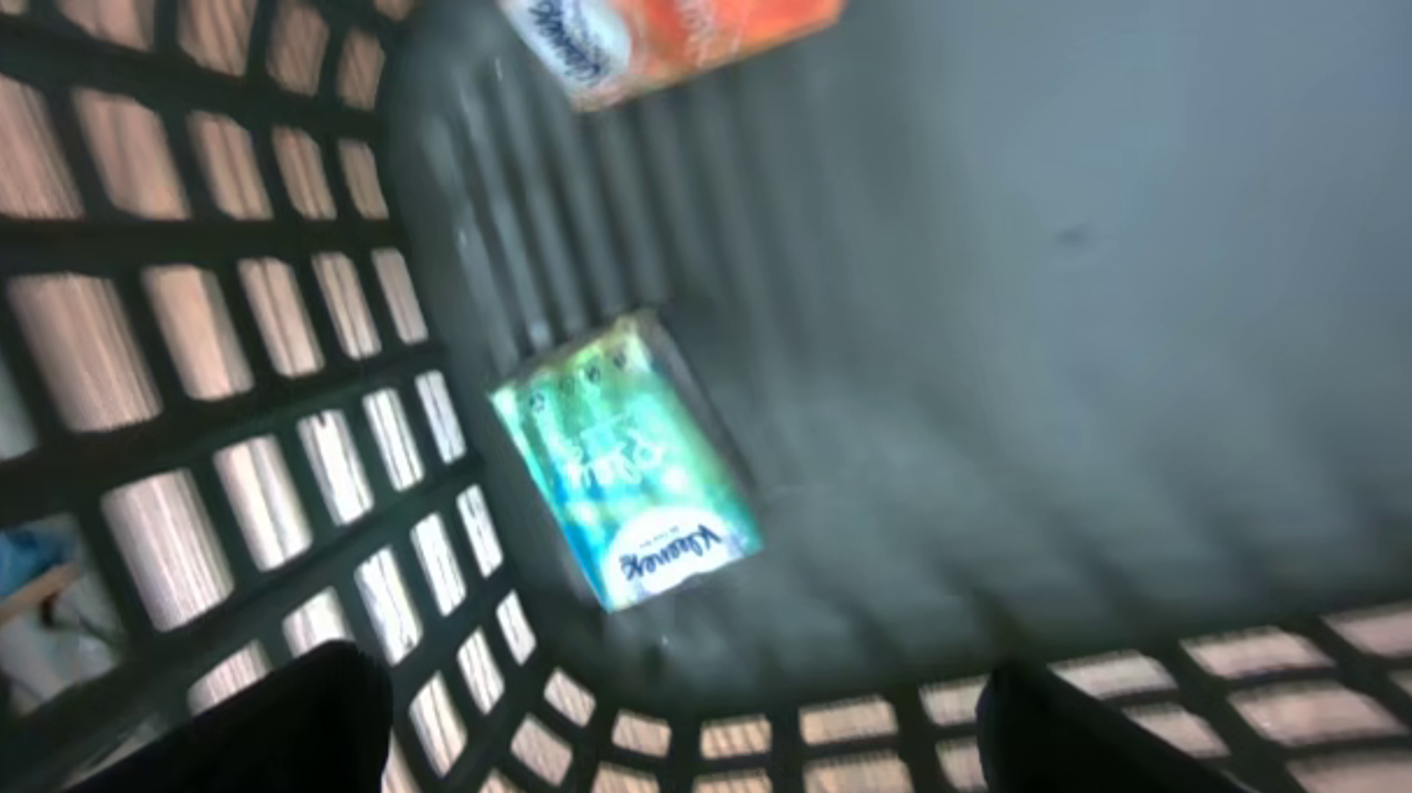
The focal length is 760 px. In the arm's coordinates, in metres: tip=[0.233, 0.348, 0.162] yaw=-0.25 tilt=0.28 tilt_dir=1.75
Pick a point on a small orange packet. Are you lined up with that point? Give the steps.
Small orange packet: pixel (619, 47)
Where the gripper would land: (724, 456)
Offset right in the picture ≈ -0.028 m
Offset up in the picture ≈ 0.104 m
Picture right, in the arm's axes = (cos(yaw), sin(yaw)) = (cos(-0.25), sin(-0.25)) = (0.969, -0.247)
Picture up, in the arm's axes = (-sin(yaw), cos(yaw)) = (0.247, 0.969)
Move = offset right × picture right + offset up × picture up = -0.028 × (0.969, -0.247) + 0.104 × (0.247, 0.969) = (-0.001, 0.108) m
New position = tip + move = (0.233, 0.348) + (-0.001, 0.108) = (0.232, 0.456) m
Length of the move = √((-0.001)² + 0.108²) = 0.108 m
Lined up (within 0.02 m)? 0.108 ≥ 0.02, so no
